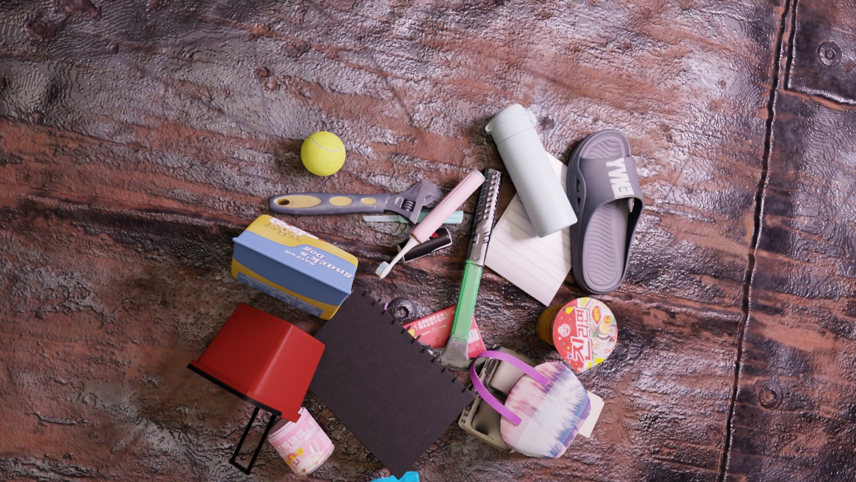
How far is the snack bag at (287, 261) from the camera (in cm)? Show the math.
Edge pixels: (232, 238), (351, 292)
Physical size ≈ 17.5 cm
Apparent size = √((351 - 232)² + (292 - 238)²) = 131 px
Focal length ≈ 610 px
Depth = focal length × physical size / apparent size = 610 × 17.5 / 131 = 81.5 cm
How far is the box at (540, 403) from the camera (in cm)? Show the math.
Edge pixels: (469, 370), (603, 405)
Physical size ≈ 21.4 cm
Apparent size = √((603 - 469)² + (405 - 370)²) = 138 px
Depth = focal length × physical size / apparent size = 610 × 21.4 / 138 = 94.6 cm
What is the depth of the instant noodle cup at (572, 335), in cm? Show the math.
Edge pixels: (546, 308), (603, 361)
Physical size ≈ 11.9 cm
Apparent size = √((603 - 546)² + (361 - 308)²) = 78 px
Depth = focal length × physical size / apparent size = 610 × 11.9 / 78 = 93.1 cm
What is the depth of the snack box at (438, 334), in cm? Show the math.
Edge pixels: (418, 340), (474, 318)
Physical size ≈ 9.3 cm
Apparent size = √((474 - 418)² + (340 - 318)²) = 60 px
Depth = focal length × physical size / apparent size = 610 × 9.3 / 60 = 94.5 cm
